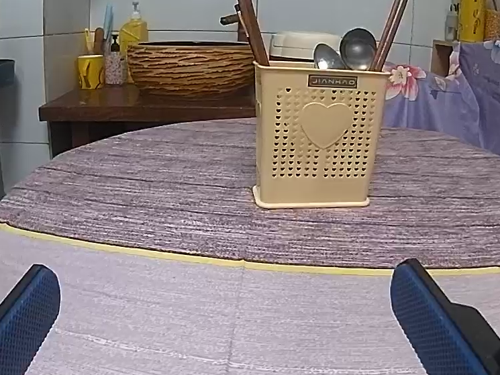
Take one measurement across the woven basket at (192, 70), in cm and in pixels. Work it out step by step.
Real span ≈ 14.0 cm
Edge pixels: (189, 97), (190, 42)
Span in pixels = sqrt((190 - 189)^2 + (97 - 42)^2) = 55 px
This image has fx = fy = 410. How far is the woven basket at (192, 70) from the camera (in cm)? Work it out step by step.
Distance = focal length * real span / span in pixels = 410 * 14.0 / 55 = 104.4 cm
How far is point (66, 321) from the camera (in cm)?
25.7
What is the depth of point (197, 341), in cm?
25.0
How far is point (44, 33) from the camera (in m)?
0.996
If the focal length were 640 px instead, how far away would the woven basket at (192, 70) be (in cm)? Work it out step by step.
Distance = focal length * real span / span in pixels = 640 * 14.0 / 55 = 162.9 cm
